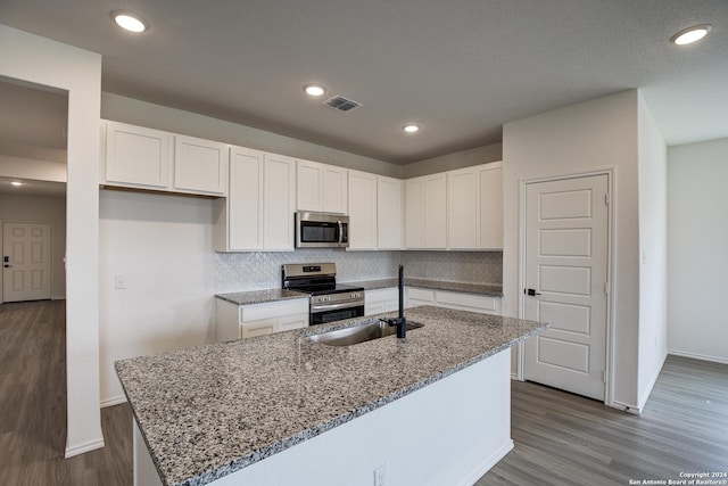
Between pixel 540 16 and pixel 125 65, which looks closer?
pixel 540 16

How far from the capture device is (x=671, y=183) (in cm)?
447

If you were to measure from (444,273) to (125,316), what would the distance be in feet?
12.2

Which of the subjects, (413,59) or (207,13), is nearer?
(207,13)

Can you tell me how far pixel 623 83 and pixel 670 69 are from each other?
0.28 metres

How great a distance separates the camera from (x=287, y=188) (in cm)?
377

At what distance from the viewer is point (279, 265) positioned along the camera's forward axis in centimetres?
405

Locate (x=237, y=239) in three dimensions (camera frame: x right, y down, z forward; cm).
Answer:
(-124, -3, 340)

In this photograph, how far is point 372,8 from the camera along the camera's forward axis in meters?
1.91

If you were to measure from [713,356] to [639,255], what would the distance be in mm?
2682

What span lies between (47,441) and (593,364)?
173 inches

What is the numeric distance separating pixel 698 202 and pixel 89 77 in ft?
20.8

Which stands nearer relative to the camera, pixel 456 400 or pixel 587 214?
pixel 456 400

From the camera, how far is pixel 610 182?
3.00 m

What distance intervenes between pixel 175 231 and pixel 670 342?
6097 millimetres

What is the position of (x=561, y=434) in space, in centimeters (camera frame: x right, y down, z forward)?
(145, 140, 255)

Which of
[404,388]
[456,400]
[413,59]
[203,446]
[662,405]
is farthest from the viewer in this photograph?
[662,405]

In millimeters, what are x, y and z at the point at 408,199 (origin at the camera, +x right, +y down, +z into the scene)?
(643, -619, 4973)

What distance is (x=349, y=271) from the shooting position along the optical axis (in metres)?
4.80

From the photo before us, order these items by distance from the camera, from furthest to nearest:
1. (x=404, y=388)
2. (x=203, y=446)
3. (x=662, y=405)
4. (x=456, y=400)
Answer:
(x=662, y=405) > (x=456, y=400) > (x=404, y=388) > (x=203, y=446)

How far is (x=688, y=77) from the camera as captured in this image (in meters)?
2.67

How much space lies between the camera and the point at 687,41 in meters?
2.17

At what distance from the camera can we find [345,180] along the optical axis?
433cm
